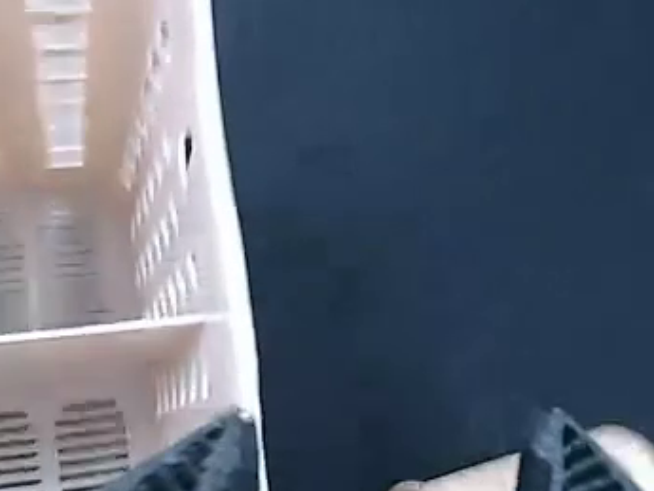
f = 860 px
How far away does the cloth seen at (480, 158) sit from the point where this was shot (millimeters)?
345 mm.
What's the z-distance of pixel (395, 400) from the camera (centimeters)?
32 cm.
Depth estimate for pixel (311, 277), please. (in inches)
12 in.
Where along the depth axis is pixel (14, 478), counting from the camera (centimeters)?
28 cm.
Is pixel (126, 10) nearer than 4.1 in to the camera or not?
No.
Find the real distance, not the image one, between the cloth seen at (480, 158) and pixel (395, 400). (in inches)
4 in.
